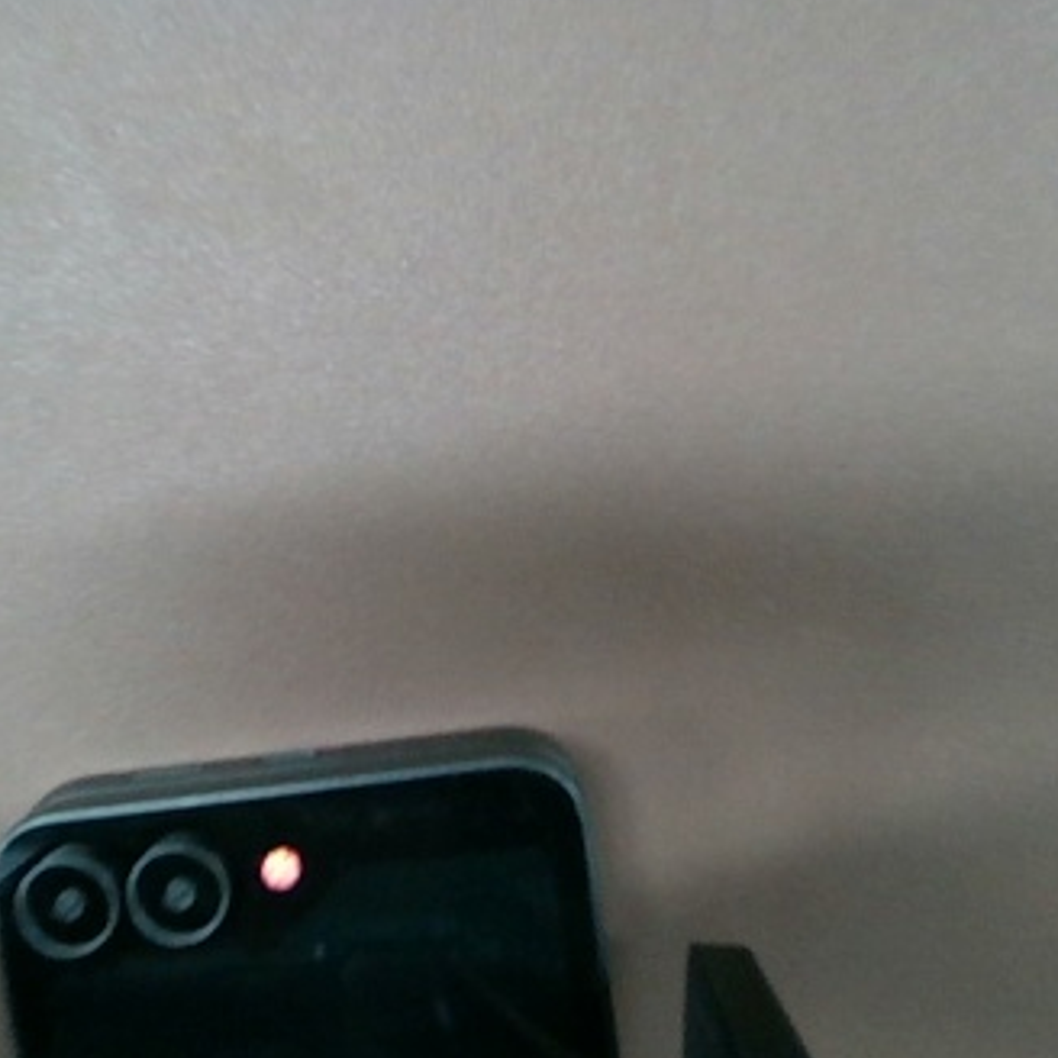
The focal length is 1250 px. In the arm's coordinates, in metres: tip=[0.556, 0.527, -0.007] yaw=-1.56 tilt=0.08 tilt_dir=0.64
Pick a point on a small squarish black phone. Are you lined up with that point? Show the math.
Small squarish black phone: pixel (308, 1017)
Where the gripper would land: (329, 975)
Offset right in the picture ≈ -0.001 m
Offset up in the picture ≈ 0.002 m
Picture right, in the arm's axes = (cos(yaw), sin(yaw)) = (cos(-1.56), sin(-1.56)) = (0.011, -1.000)
Picture up, in the arm's axes = (-sin(yaw), cos(yaw)) = (1.000, 0.011)
Move = offset right · picture right + offset up · picture up = -0.001 · (0.011, -1.000) + 0.002 · (1.000, 0.011) = (0.002, 0.001) m
New position = tip + move = (0.556, 0.527) + (0.002, 0.001) = (0.558, 0.528) m
Distance to move = √(0.002² + 0.001²) = 0.002 m
Lined up (within 0.02 m)? 0.002 < 0.02, so yes
